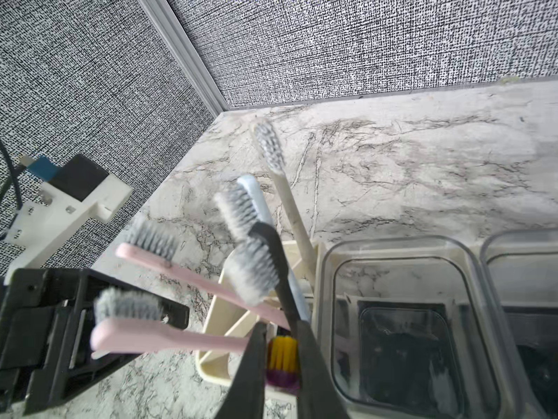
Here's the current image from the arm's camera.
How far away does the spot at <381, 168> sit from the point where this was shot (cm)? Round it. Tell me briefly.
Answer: Looking through the camera, the spot at <381, 168> is about 32 centimeters away.
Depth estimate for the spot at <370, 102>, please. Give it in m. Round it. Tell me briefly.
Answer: The spot at <370, 102> has a depth from the camera of 0.42 meters.
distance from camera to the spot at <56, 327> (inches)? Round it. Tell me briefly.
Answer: The camera is separated from the spot at <56, 327> by 5 inches.
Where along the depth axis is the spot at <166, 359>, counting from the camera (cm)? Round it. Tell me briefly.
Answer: The spot at <166, 359> lies at roughly 28 centimeters from the camera.
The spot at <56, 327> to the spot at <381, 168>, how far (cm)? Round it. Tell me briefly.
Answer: The straight-line distance between the spot at <56, 327> and the spot at <381, 168> is 34 centimeters.
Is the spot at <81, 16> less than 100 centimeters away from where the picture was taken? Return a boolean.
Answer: True
